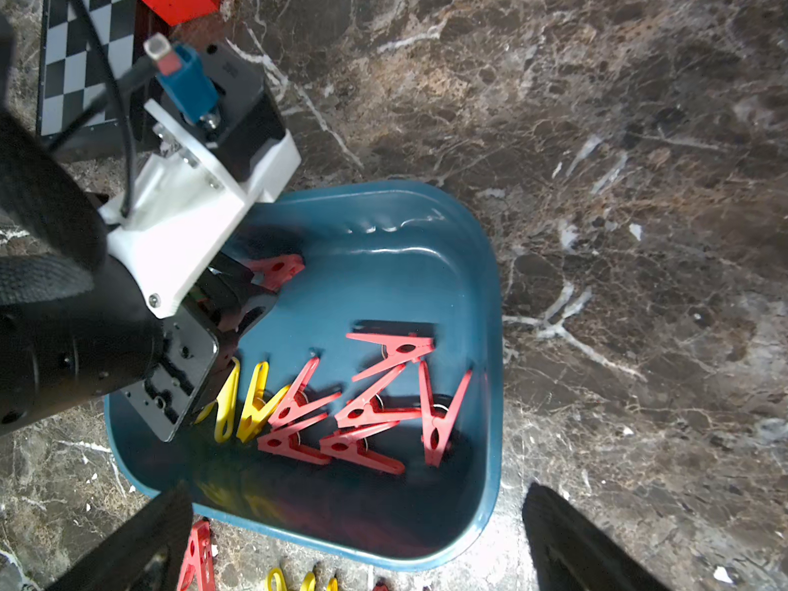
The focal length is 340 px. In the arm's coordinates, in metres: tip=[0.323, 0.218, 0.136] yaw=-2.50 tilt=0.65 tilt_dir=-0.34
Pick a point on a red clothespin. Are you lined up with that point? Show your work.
Red clothespin: pixel (278, 270)
Going straight down, the gripper lands at: (430, 413)
Gap right in the picture ≈ -0.102 m
Gap up in the picture ≈ 0.084 m
Picture right, in the arm's axes = (cos(yaw), sin(yaw)) = (cos(-2.50), sin(-2.50)) = (-0.801, -0.598)
Picture up, in the arm's axes = (-sin(yaw), cos(yaw)) = (0.598, -0.801)
Move = gap right × picture right + gap up × picture up = -0.102 × (-0.801, -0.598) + 0.084 × (0.598, -0.801) = (0.132, -0.006) m
Target = tip + move = (0.323, 0.218) + (0.132, -0.006) = (0.455, 0.212) m
Distance to move = √(0.132² + (-0.006)²) = 0.132 m
Lined up (within 0.02 m)? 0.132 ≥ 0.02, so no
